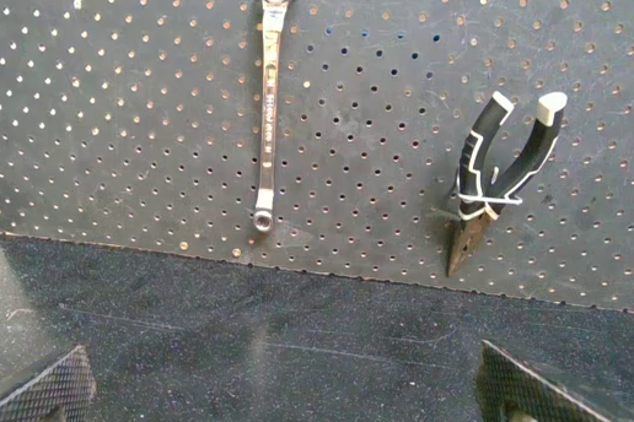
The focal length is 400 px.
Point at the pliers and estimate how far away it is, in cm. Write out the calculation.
Location: (490, 189)
Opposite edges: (460, 157), (518, 191)
Span in the image = sqrt((518 - 460)^2 + (191 - 157)^2) = 67 px
Real span: about 4.9 cm
Depth = focal length * real span / span in the image = 400 * 4.9 / 67 = 29.3 cm
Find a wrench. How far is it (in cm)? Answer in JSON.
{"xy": [272, 34], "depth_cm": 28.2}
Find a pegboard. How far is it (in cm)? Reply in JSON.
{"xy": [111, 84], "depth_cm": 33.2}
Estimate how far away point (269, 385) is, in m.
0.270
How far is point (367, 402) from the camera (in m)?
0.262
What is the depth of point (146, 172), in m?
0.361
